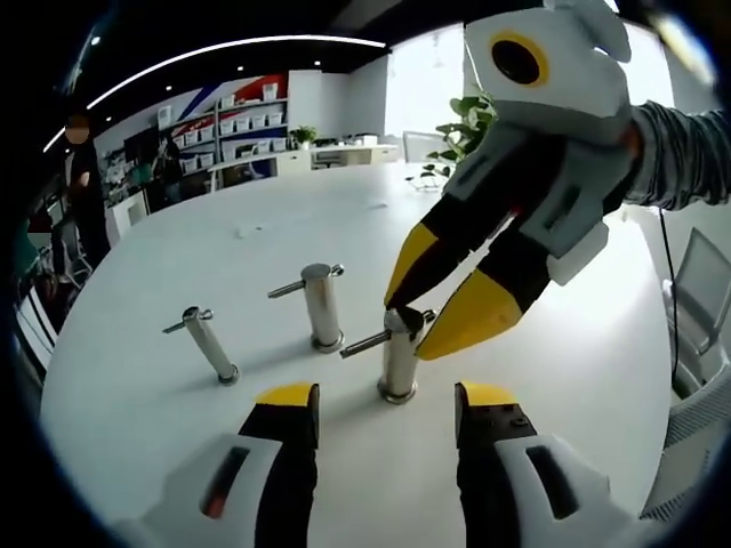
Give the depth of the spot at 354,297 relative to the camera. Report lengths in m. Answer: 0.231
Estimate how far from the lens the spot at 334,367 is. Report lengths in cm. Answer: 16.4
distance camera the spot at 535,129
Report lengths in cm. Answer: 8.8
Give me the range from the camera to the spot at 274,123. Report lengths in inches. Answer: 155.5
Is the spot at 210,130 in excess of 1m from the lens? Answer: Yes
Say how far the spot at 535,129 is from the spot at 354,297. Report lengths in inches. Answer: 7.9
